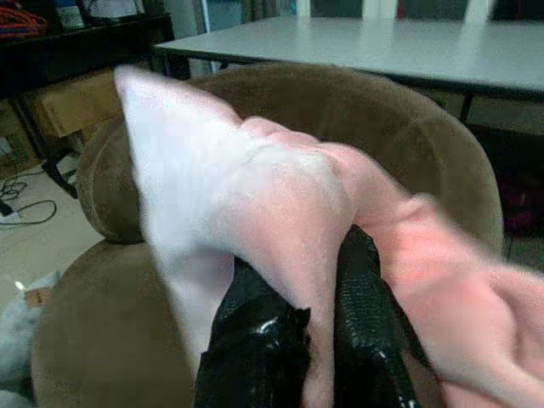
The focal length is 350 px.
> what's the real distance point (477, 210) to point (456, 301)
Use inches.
16.6
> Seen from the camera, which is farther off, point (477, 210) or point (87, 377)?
point (87, 377)
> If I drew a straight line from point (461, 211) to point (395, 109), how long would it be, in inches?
9.1
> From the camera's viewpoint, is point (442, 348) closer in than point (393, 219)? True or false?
True.
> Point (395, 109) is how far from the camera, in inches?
23.4
